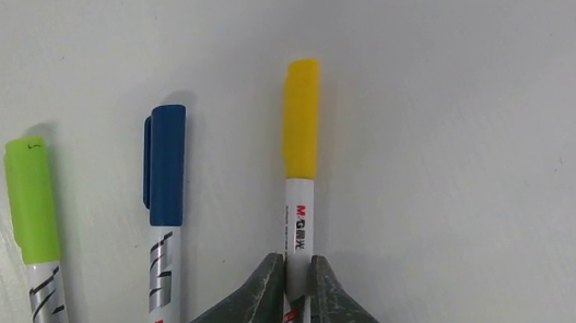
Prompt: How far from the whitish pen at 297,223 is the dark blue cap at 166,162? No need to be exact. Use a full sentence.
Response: distance from the dark blue cap at 166,162 to the whitish pen is roughly 2 inches

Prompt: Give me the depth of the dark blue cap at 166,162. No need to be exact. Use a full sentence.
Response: The estimated depth of the dark blue cap at 166,162 from the camera is 6 inches.

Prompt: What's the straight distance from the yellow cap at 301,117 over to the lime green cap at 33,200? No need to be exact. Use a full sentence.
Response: distance from the yellow cap at 301,117 to the lime green cap at 33,200 is roughly 4 inches

